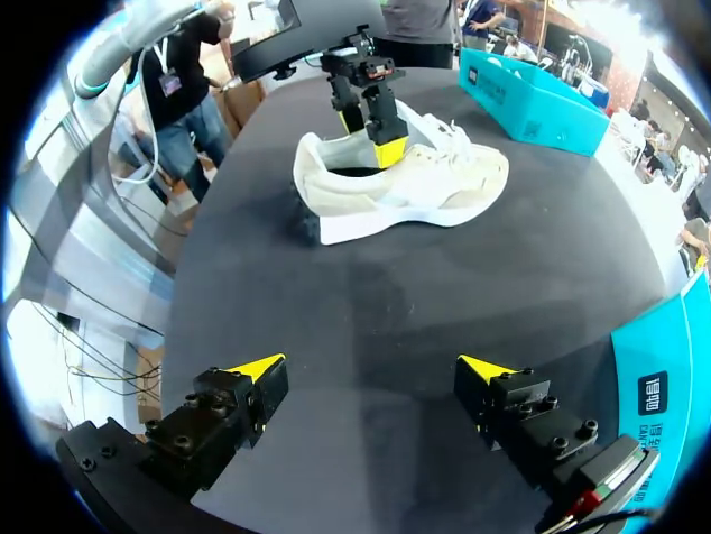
am i right that the point at (285, 178) is further from camera than the point at (362, 337) -> Yes.
Could you tell me how far apart the point at (523, 163) and the point at (343, 104) really are? -> I get 346 mm.
depth check: the point at (470, 82) vs the point at (525, 266), which is farther -> Farther: the point at (470, 82)
Depth estimate for the point at (523, 163), please. -> I'd estimate 328 mm.
Tell which is farther away: the point at (210, 102) or the point at (343, 104). -> The point at (210, 102), by depth.
